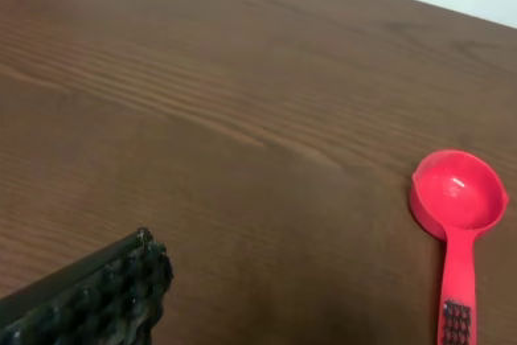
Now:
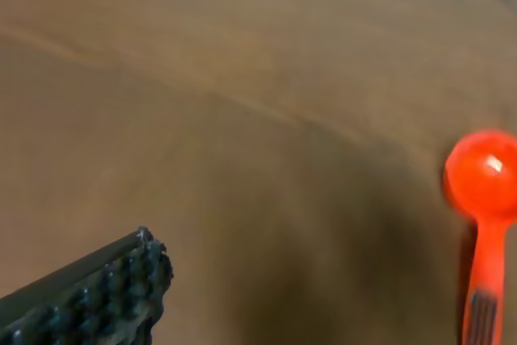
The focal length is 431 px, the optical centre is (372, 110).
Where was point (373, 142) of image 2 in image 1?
[338, 163]
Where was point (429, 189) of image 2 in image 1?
[395, 207]
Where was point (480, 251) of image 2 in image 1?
[450, 260]
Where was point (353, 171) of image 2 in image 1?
[318, 189]
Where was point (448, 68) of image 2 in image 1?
[410, 100]
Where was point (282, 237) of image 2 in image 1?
[243, 252]
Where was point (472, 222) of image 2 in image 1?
[440, 235]
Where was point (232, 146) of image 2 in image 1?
[192, 164]
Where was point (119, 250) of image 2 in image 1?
on the gripper
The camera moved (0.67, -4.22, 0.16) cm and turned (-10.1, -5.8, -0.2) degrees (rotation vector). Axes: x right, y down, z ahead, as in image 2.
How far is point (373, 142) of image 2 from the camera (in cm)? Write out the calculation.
Same point in image 1: (338, 163)
Lens distortion: small
Corrected for the turn = (338, 163) rotated by (10.1, 5.8, 0.2) degrees = (382, 87)
Parallax in y = 87 - 142 = -55 px
Pixels from centre = 87 - 110 = -23 px
Depth = (focal length × move down - pixels from centre × move ahead) / parallax = (431 × (-4.22) - (-23) × 0.16) / (-55) = (-1818.82 - (-3.68)) / (-55) = -1815.14 / (-55) = 33.0 cm
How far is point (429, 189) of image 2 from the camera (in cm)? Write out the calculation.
Same point in image 1: (395, 207)
Lens distortion: small
Corrected for the turn = (395, 207) rotated by (10.1, 5.8, 0.2) degrees = (438, 130)
Parallax in y = 130 - 189 = -59 px
Pixels from centre = 130 - 110 = 20 px
Depth = (focal length × move down - pixels from centre × move ahead) / parallax = (431 × (-4.22) - 20 × 0.16) / (-59) = (-1818.82 - 3.2) / (-59) = -1822.02 / (-59) = 30.9 cm
